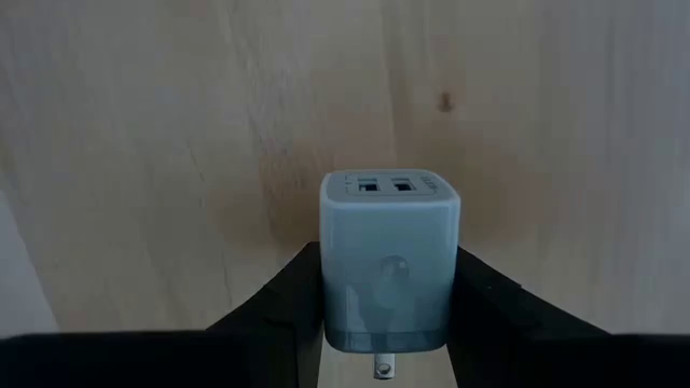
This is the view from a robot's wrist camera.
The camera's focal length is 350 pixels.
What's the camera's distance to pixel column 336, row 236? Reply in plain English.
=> The camera sees pixel column 336, row 236 at a depth of 75 millimetres.
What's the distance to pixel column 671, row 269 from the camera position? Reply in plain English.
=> The photo places pixel column 671, row 269 at a depth of 117 millimetres.
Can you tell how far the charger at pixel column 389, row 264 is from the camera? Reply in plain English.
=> The distance between the lens and the charger at pixel column 389, row 264 is 76 millimetres.
